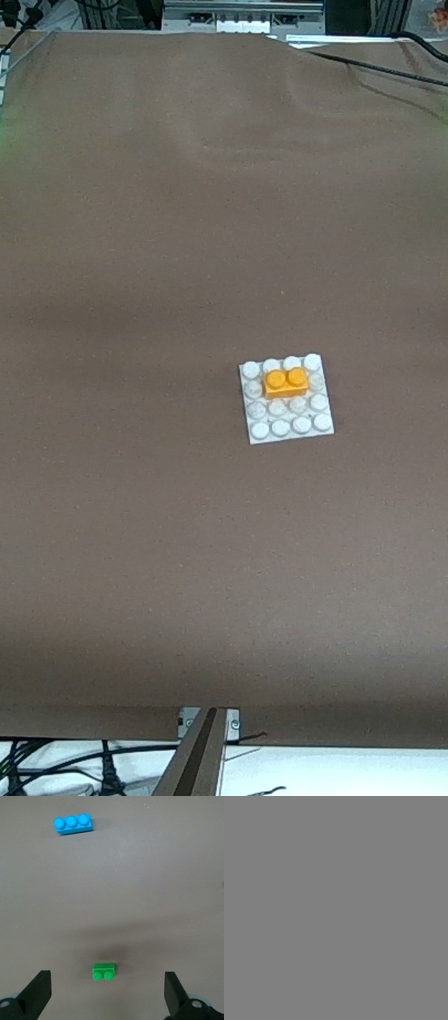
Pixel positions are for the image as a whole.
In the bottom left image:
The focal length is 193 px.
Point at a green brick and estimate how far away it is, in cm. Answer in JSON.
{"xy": [104, 972], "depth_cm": 54.5}
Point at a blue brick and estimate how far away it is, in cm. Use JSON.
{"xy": [73, 824], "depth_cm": 49.5}
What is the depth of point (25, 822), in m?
0.540
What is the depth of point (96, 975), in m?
0.535
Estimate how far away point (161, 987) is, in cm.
59.2
